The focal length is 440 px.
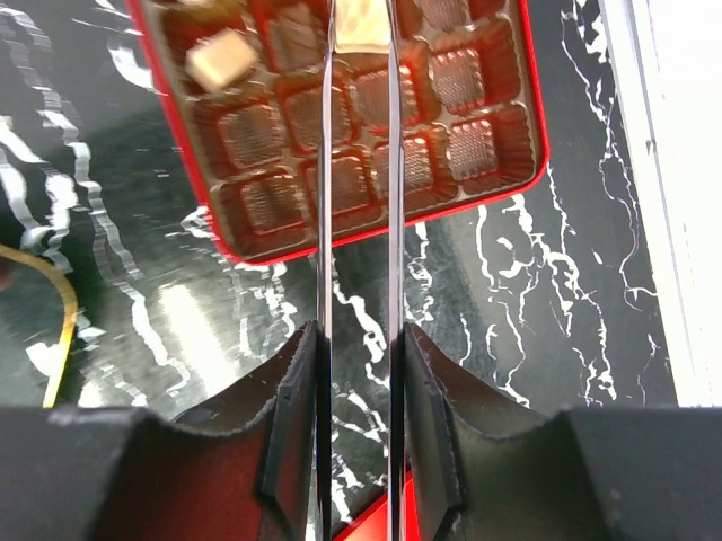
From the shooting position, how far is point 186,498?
4.6 centimetres

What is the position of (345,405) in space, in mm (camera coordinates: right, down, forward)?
(-15, 96, 327)

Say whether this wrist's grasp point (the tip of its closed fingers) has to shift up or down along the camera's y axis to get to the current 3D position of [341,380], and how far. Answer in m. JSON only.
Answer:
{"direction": "down", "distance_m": 0.057}

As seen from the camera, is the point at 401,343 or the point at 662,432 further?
the point at 401,343

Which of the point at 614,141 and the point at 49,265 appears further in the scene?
the point at 614,141

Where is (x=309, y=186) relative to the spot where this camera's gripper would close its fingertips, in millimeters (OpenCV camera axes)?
(-33, -75, 130)

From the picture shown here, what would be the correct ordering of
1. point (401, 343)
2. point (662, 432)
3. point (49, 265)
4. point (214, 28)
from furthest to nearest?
point (49, 265)
point (214, 28)
point (401, 343)
point (662, 432)

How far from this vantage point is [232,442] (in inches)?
1.99

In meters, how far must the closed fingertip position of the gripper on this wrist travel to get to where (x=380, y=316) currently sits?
0.162

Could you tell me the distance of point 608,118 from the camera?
0.940ft

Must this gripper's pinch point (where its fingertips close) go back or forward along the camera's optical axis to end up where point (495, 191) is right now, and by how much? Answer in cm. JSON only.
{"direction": "forward", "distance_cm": 9.4}

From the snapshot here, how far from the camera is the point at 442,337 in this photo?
0.318 metres

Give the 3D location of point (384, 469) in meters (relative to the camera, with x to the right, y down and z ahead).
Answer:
(0.015, 0.152, 0.344)

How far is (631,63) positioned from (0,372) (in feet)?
1.613

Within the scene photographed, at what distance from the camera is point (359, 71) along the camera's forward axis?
0.262 m

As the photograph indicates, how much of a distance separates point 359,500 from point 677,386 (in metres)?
0.267

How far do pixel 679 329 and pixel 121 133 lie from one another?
0.413 metres

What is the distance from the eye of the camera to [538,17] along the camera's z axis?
0.268 meters

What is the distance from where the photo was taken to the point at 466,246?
0.991 feet

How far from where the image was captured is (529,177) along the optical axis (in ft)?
0.791

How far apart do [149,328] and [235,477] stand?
28.2 centimetres

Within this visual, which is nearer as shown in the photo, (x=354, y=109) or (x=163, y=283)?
(x=354, y=109)

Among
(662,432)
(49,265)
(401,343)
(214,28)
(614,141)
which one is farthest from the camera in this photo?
(614,141)

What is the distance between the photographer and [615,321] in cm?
32.5

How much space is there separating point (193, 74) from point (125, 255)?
12.6cm

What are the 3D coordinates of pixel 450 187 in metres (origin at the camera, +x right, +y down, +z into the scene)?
(0.048, -0.050, 0.250)

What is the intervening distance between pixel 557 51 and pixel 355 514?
365 millimetres
